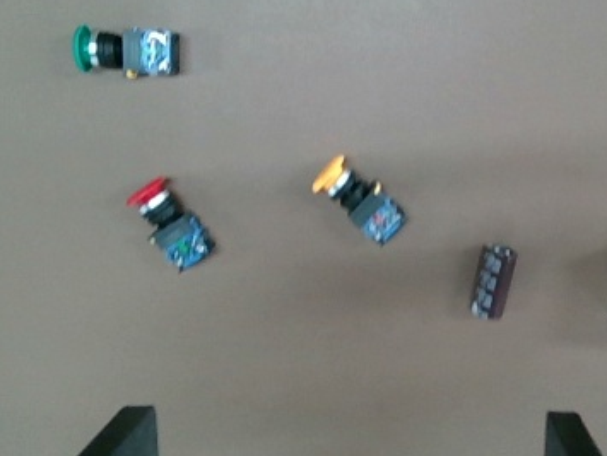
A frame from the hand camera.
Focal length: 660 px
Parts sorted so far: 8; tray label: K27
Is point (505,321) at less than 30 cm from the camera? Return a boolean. false
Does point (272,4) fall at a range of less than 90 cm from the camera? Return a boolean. true
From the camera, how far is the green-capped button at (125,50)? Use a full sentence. The range from the camera to the green-capped button at (125,50) is 55.1 cm.
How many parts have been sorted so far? 8 parts
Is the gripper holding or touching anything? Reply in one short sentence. The gripper isn't holding or touching any of the objects.
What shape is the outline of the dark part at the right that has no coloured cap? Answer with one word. Rectangular
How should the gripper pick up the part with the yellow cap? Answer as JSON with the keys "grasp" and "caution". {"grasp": "close the jaws across the sides of the boxy body, turned to match its diagonal angle", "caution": "grip gently and avoid pushing on the yellow cap"}
